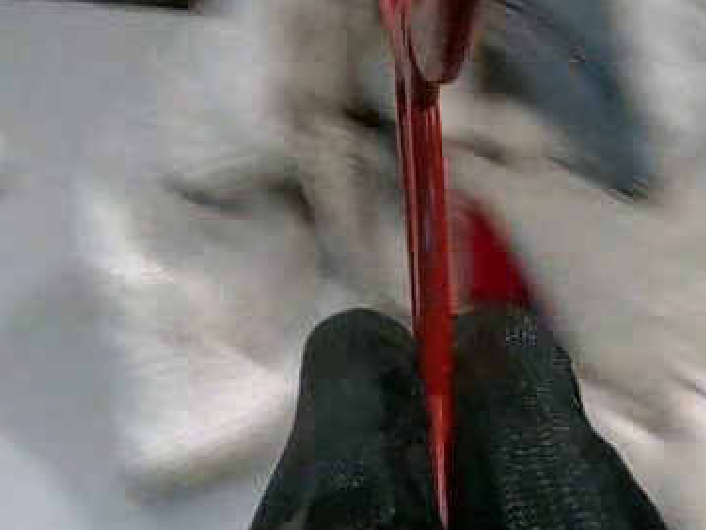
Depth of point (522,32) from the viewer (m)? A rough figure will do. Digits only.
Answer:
0.34
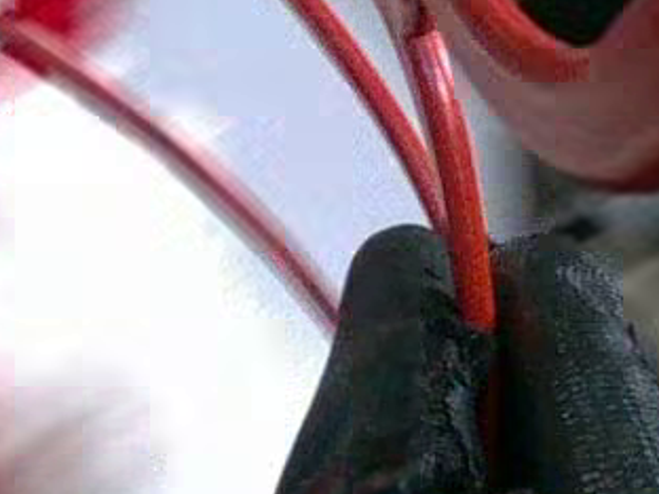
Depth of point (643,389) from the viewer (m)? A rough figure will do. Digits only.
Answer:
0.06
